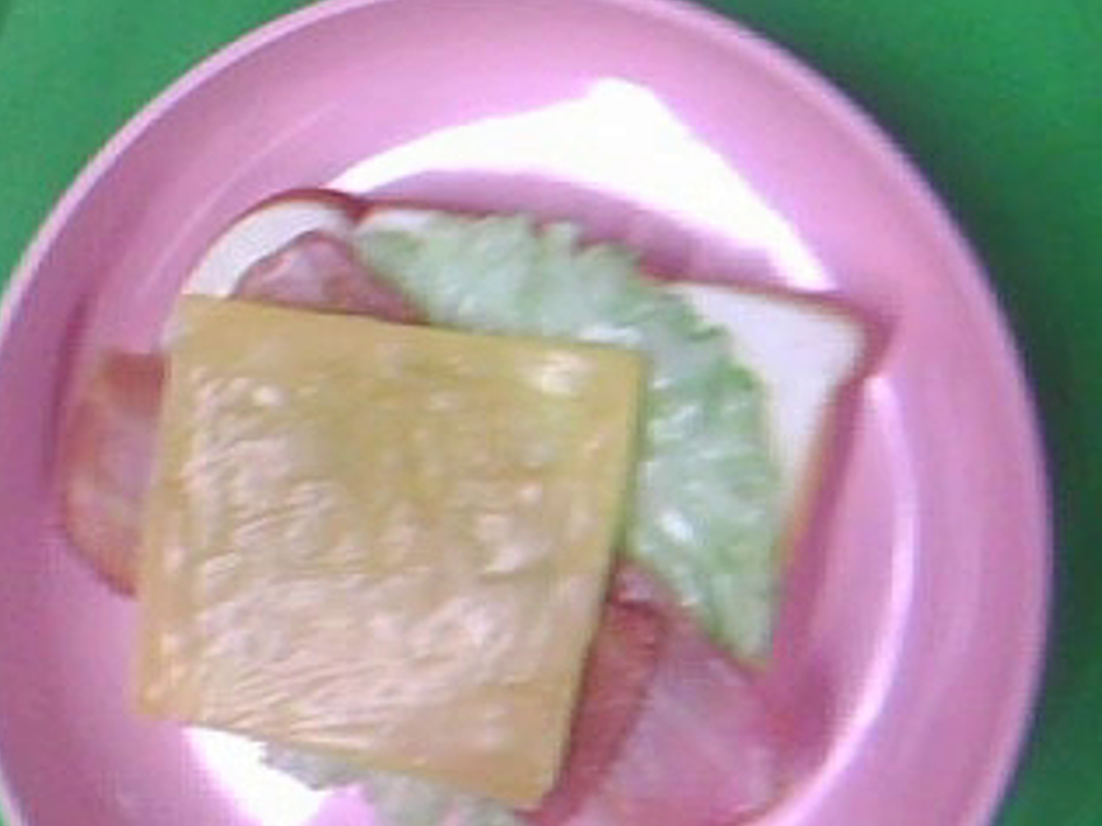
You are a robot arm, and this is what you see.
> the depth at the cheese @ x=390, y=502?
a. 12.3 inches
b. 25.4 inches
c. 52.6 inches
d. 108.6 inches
a.
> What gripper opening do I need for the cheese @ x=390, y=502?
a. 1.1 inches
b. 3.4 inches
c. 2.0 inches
b.
